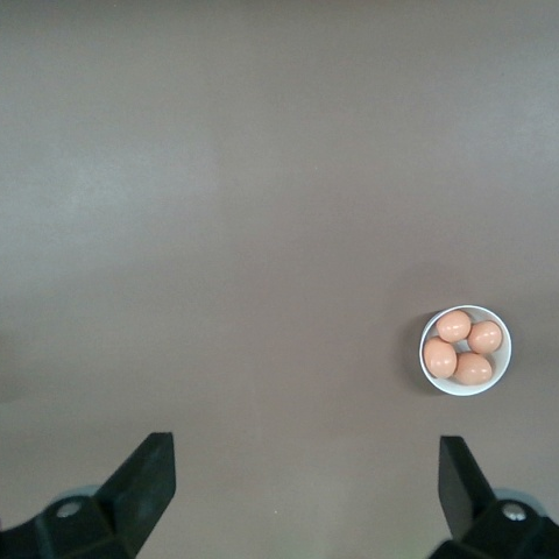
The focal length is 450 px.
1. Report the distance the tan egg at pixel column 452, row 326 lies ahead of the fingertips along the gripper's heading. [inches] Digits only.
15.8
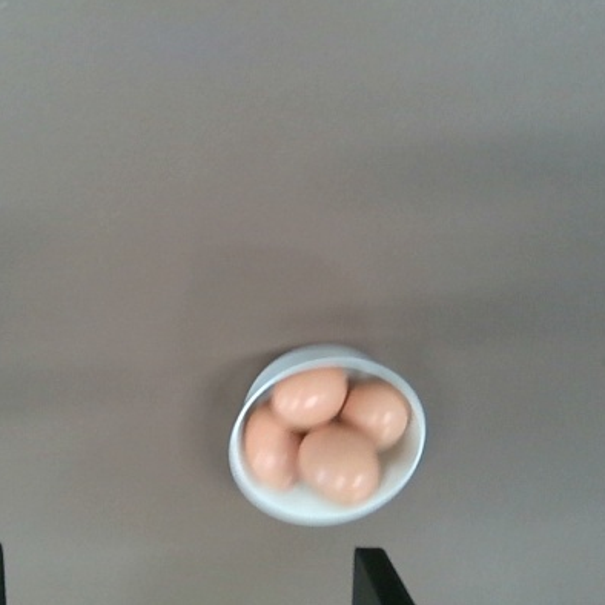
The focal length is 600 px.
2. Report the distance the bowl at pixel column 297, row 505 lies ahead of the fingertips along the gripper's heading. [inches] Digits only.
8.6
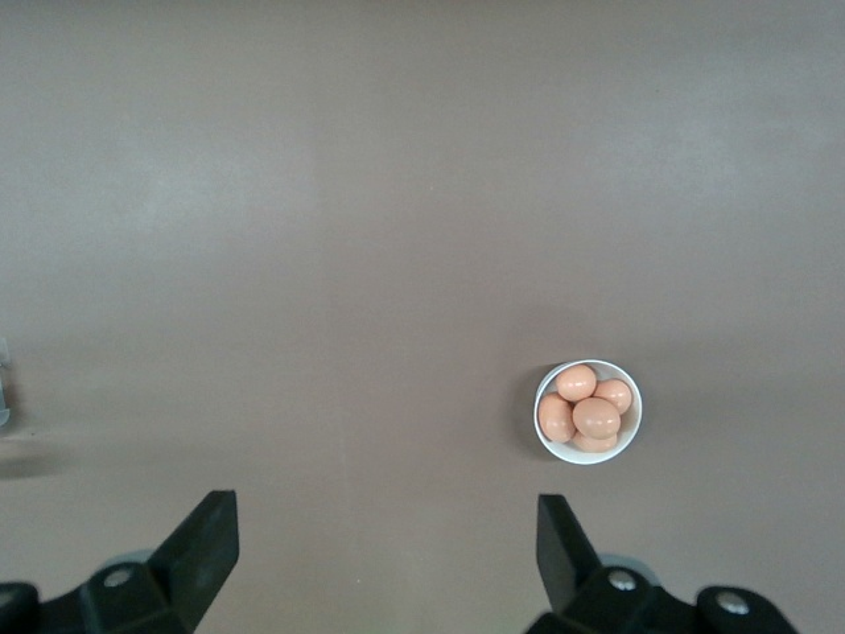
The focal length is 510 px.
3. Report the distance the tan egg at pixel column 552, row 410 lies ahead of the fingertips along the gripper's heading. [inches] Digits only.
15.3
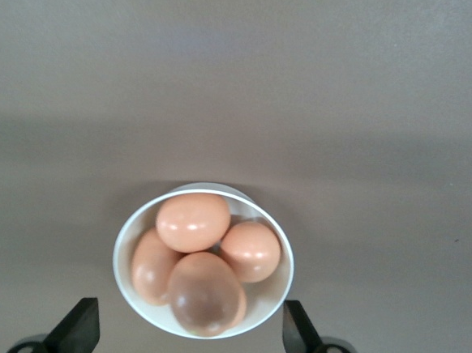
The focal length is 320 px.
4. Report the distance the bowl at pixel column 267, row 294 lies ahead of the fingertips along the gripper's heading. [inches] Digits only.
2.6
